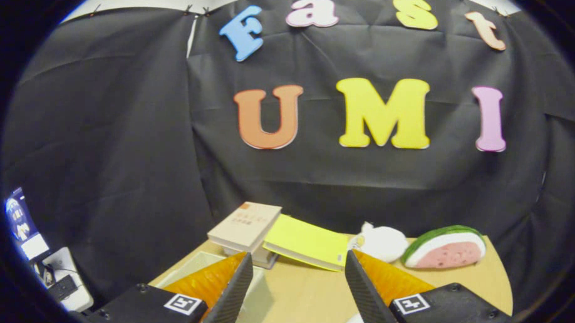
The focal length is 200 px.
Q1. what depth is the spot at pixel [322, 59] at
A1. 28.6 inches or so.

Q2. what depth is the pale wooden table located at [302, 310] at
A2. 14.5 inches or so.

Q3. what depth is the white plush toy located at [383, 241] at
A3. 19.4 inches or so.

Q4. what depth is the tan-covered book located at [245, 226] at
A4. 23.8 inches or so.

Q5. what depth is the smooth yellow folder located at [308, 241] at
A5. 22.2 inches or so.

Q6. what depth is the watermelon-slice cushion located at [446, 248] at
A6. 14.9 inches or so.

